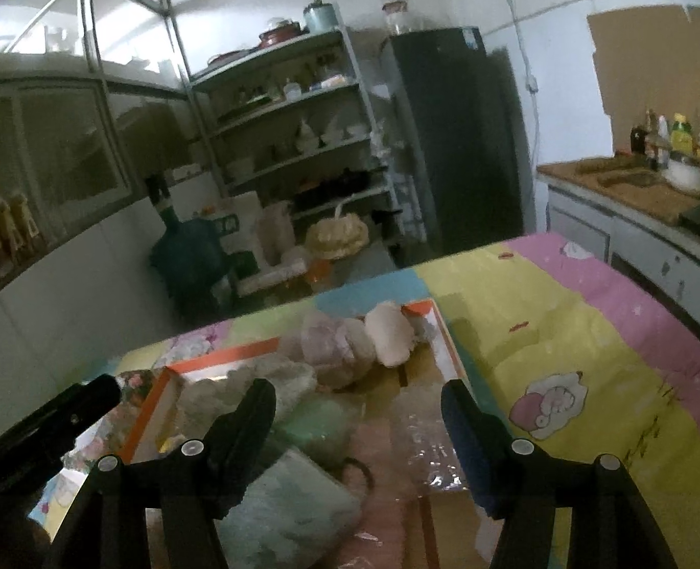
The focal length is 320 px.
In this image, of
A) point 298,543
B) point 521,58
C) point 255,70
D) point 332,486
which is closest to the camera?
point 298,543

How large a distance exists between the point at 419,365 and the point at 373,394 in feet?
0.146

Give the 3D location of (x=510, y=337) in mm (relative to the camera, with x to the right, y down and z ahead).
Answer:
(135, 44, 238)

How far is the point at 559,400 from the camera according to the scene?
0.169 meters

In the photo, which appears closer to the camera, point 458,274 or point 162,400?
point 162,400

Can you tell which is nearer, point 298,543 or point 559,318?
point 298,543

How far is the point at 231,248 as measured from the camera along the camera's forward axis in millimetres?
1283

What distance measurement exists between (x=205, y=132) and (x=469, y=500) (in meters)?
2.055

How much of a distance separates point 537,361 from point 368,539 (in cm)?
17.5

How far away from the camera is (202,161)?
5.383ft

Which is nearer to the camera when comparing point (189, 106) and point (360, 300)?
point (360, 300)

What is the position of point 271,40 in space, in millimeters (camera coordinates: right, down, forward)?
(-492, -1493, 1443)

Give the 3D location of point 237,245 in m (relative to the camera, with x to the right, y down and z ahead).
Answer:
(-0.486, -0.173, 1.293)

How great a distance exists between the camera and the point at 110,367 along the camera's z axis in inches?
17.01

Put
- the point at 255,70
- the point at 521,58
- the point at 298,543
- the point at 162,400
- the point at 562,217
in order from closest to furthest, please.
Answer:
the point at 298,543 → the point at 162,400 → the point at 562,217 → the point at 521,58 → the point at 255,70

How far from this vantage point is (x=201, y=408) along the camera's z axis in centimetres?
17.9

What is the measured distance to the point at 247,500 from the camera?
129 millimetres

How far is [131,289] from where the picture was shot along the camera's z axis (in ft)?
2.684

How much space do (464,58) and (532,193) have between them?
3.247 feet

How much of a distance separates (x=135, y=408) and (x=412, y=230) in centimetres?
209.0

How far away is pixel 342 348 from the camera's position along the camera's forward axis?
23.1cm

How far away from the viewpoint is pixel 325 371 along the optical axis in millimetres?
226

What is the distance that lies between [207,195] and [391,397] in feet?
5.598
